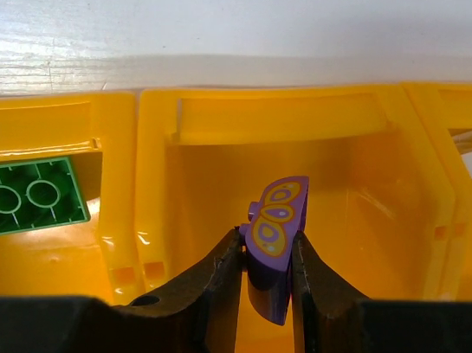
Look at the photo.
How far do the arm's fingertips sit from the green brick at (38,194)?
103 mm.
